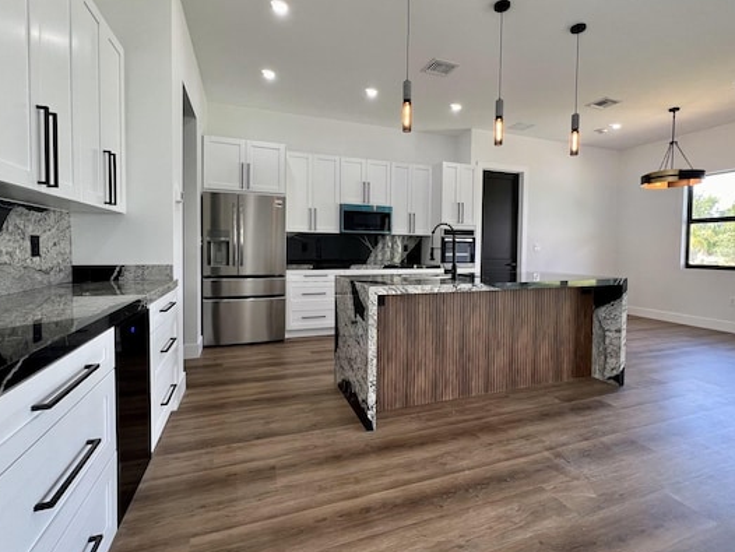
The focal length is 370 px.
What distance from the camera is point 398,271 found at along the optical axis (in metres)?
4.70

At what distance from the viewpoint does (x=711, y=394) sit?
9.47 feet

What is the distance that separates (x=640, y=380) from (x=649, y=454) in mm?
1404

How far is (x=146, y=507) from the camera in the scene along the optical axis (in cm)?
170

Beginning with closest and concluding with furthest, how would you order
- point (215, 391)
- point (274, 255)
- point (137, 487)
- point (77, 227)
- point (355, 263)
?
point (137, 487), point (77, 227), point (215, 391), point (274, 255), point (355, 263)

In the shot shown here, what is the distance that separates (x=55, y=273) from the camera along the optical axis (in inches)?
87.8

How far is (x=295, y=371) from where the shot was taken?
3.44 metres

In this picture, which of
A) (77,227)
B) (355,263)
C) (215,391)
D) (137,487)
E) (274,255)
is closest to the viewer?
(137,487)

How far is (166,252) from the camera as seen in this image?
2.49 metres

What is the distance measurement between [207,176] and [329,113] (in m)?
1.87

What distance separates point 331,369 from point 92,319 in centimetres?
240

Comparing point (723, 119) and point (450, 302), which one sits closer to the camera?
point (450, 302)

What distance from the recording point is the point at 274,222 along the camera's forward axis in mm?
4349

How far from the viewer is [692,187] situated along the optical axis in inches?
214

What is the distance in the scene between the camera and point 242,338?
428 centimetres

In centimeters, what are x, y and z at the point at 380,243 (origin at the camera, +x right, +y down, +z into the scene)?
(21, -50, 548)

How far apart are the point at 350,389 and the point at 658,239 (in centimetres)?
608

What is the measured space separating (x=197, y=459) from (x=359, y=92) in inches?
154

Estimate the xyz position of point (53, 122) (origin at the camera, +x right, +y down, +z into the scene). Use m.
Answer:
(-1.29, -0.64, 1.54)

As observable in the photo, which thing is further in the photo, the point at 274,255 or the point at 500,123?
the point at 274,255

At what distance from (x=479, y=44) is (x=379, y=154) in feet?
8.19

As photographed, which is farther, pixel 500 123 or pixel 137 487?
pixel 500 123

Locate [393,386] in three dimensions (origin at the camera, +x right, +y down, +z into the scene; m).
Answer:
(0.19, 0.78, 2.66)
